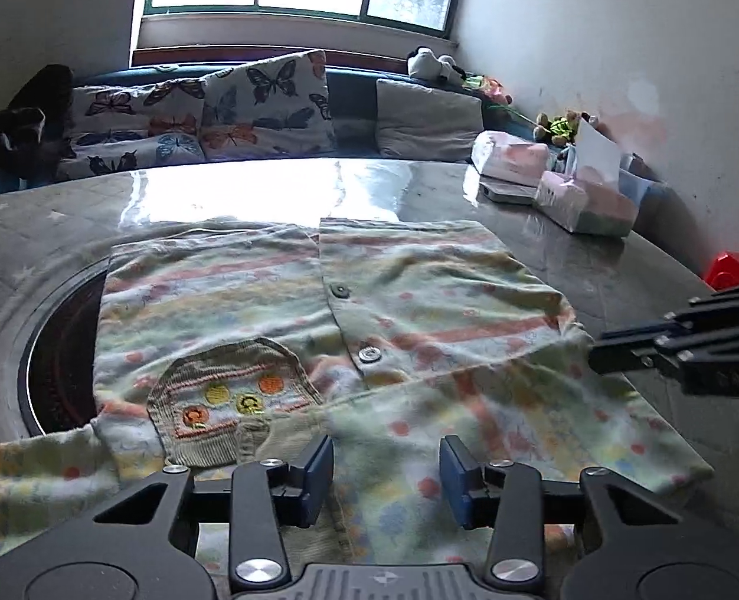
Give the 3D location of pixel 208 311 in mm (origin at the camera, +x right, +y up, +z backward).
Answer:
(-104, -6, -271)

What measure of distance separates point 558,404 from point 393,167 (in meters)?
0.459

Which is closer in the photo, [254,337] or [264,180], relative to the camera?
[254,337]

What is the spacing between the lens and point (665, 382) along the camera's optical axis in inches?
10.68

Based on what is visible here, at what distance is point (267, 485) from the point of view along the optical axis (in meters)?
0.086

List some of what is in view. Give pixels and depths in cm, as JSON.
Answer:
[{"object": "quilted grey table", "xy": [609, 272], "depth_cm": 43.1}]

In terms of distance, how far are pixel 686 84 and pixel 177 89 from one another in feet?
7.155

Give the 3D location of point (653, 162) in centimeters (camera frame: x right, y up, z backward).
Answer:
(129.3, 67.0, -164.9)

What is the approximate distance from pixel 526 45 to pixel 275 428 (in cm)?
277.3

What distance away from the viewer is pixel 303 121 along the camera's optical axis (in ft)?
5.959

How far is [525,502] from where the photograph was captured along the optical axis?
3.13 inches

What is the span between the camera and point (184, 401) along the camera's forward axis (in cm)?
20.3

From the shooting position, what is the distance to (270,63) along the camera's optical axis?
1.685m

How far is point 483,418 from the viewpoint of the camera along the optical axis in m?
0.205

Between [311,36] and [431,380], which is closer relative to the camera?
[431,380]

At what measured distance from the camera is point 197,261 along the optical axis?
1.049 feet

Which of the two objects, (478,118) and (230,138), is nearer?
(230,138)

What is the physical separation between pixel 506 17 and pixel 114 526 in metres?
3.061
